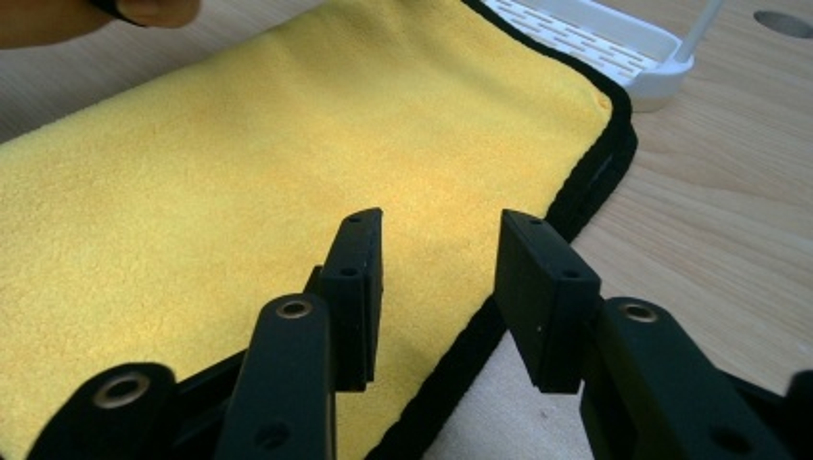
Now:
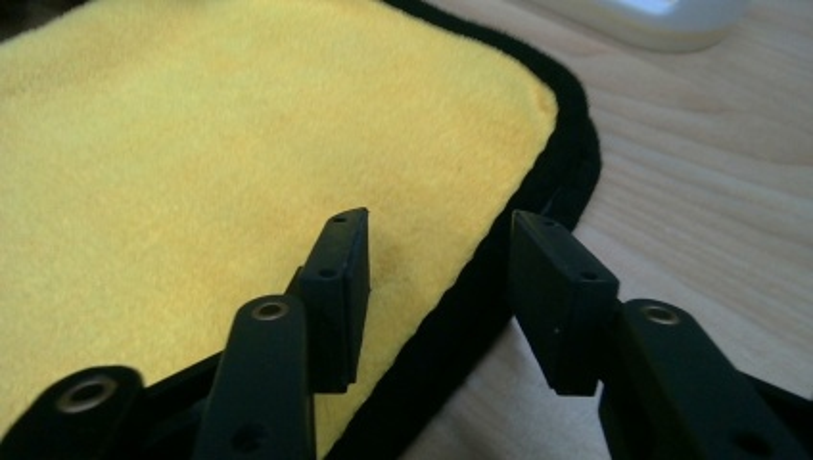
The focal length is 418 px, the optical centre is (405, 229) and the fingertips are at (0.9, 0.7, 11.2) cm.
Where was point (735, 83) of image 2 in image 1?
[675, 134]
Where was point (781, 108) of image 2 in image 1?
[705, 152]
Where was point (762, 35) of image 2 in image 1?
[690, 104]
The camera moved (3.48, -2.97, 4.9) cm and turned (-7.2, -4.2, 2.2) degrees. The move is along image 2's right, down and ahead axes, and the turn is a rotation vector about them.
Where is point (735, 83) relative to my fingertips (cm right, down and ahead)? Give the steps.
Same point in image 1: (675, 134)
Lens distortion: small
Without the rotation = (675, 134) rotated by (7.2, 4.2, -2.2) degrees = (728, 58)
Disparity in y = 58 - 83 = -25 px
Pixels from centre = 58 - 229 = -171 px
Depth = (focal length * move down - pixels from centre * move ahead) / disparity = (418 * (-2.97) - (-171) * 4.9) / (-25) = (-1241.46 - (-837.9)) / (-25) = -403.56 / (-25) = 16.1 cm
Right of the camera = (x - centre x) * depth / focal length = (735 - 405) * 16.1 / 418 = 12.7 cm
Down from the camera = (y - centre y) * depth / focal length = (83 - 229) * 16.1 / 418 = -5.6 cm
From the fingertips = (right, down, depth) - fingertips = (12.7, -5.6, 16.1) - (0.9, 0.7, 11.2) = (11.8, -6.3, 4.9) cm
Between the fingers? no
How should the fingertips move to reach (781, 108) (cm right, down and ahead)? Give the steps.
Same point in image 1: (705, 152)
Lens distortion: small
Without the rotation = (705, 152) rotated by (7.2, 4.2, -2.2) degrees = (761, 76)
Disparity in y = 76 - 108 = -32 px
Pixels from centre = 76 - 229 = -153 px
Depth = (focal length * move down - pixels from centre * move ahead) / disparity = (418 * (-2.97) - (-153) * 4.9) / (-32) = (-1241.46 - (-749.7)) / (-32) = -491.76 / (-32) = 15.4 cm
Right of the camera: about 14.0 cm
Down from the camera: about -4.5 cm
From the fingertips = (right, down, depth) - fingertips = (14.0, -4.5, 15.4) - (0.9, 0.7, 11.2) = (13.1, -5.2, 4.2) cm
Between the fingers? no
